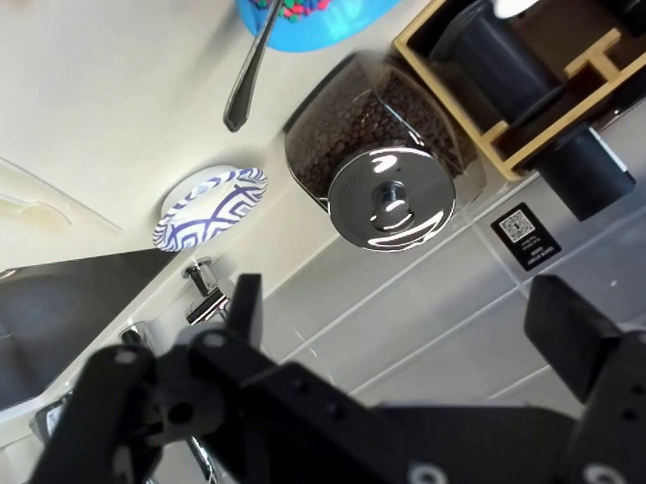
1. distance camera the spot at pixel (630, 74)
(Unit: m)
around 0.458 m
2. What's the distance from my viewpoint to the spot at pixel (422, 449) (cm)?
around 7.4 cm
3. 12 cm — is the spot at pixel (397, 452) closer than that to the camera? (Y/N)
Y
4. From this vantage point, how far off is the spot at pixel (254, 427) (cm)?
around 9.4 cm
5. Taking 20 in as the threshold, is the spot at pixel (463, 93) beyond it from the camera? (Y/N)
Y
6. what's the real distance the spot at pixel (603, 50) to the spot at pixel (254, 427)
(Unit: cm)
around 51.0 cm
